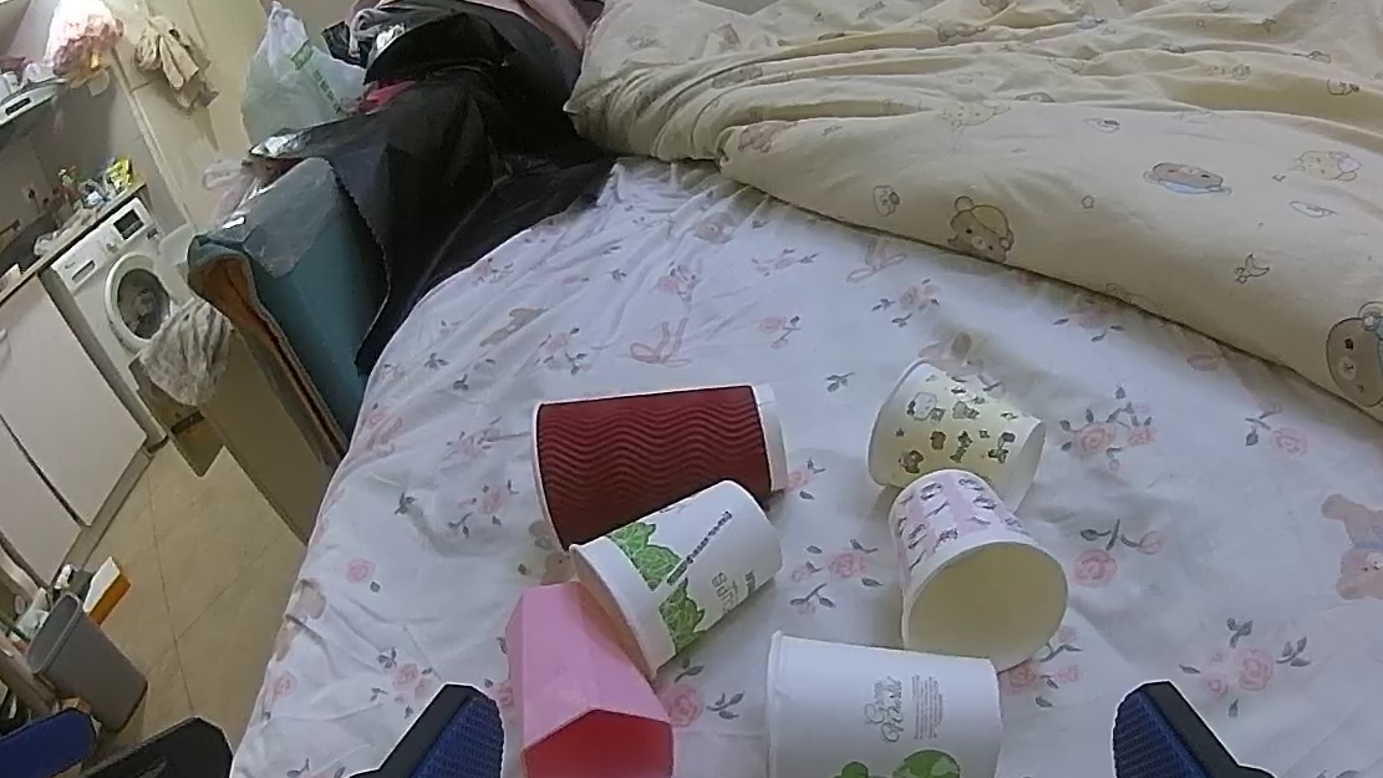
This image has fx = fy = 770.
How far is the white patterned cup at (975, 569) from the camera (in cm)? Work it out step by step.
Physical span: about 6.3 cm
Endpoints: (900, 577), (1059, 561)
Span in the image = sqrt((1059 - 900)^2 + (577 - 561)^2) = 160 px
Distance = focal length * physical span / span in the image = 770 * 6.3 / 160 = 30.3 cm
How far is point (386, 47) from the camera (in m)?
0.956
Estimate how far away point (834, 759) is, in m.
0.245
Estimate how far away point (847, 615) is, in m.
0.352
